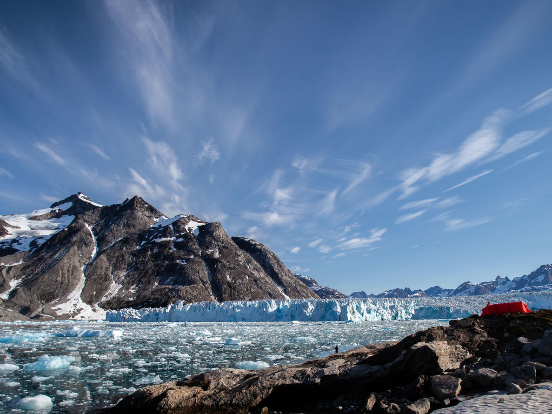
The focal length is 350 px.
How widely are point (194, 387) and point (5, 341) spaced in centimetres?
2540

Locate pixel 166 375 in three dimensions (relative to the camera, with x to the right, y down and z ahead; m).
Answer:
(-4.34, 6.75, 13.53)

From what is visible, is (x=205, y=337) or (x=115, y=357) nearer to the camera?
(x=115, y=357)

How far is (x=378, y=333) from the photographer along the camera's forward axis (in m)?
34.1

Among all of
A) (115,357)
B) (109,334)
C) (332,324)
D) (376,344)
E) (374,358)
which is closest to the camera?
(374,358)

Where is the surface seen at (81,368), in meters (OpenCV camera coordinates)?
(-8.58, 7.21, 15.10)

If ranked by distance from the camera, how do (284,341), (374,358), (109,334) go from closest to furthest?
(374,358) → (284,341) → (109,334)

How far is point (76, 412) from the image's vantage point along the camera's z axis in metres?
9.01

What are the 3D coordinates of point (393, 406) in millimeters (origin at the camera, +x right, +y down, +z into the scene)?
(2683, 4606, 7735)

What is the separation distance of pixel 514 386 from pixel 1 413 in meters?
12.2

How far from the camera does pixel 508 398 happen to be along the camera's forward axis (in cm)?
661

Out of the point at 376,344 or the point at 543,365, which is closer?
the point at 543,365

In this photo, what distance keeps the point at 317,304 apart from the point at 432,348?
70.9m

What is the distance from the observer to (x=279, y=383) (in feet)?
32.4

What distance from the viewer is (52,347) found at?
2340cm

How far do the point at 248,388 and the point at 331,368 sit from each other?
8.79 ft

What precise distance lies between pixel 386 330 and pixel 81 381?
36.0 m

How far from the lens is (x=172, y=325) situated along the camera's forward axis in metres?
66.5

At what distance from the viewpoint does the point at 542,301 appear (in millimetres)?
65959

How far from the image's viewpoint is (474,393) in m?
7.86

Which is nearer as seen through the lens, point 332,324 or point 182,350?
point 182,350

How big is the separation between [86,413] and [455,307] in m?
80.3

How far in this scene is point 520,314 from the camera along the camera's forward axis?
1382cm
